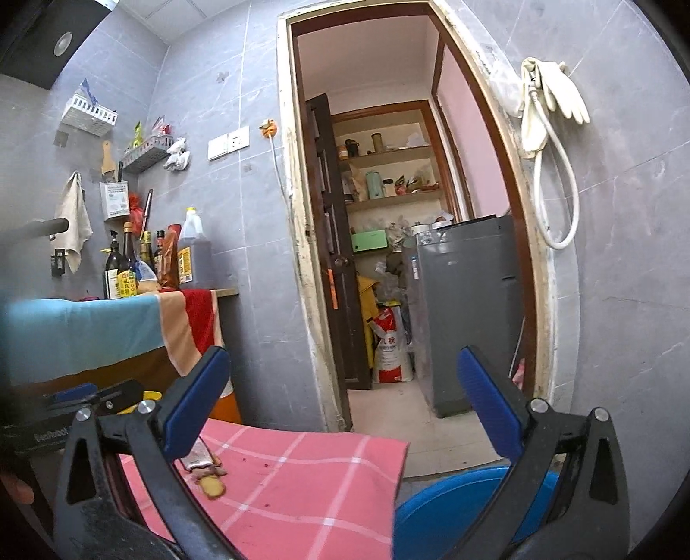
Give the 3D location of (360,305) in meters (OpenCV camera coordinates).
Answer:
(0.115, 0.187, 1.527)

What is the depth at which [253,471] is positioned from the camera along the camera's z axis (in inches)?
10.05

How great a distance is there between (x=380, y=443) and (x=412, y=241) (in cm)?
89.4

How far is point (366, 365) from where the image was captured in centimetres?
150.8

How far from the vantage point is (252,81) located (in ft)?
2.476

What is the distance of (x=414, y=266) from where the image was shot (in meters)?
1.114

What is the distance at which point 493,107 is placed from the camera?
631 millimetres

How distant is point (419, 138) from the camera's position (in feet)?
6.036

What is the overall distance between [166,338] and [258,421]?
0.474 metres

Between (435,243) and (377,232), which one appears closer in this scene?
(435,243)

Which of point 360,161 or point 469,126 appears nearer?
point 469,126

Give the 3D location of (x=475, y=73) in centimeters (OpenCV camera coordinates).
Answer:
(47.4, -70.4, 63.9)

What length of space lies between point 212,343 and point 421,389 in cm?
112.0

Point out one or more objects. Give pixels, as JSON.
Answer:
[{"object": "blue bin", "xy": [449, 500]}]

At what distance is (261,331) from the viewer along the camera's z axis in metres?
0.748

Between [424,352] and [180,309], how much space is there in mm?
1003

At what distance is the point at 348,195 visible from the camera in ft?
6.338
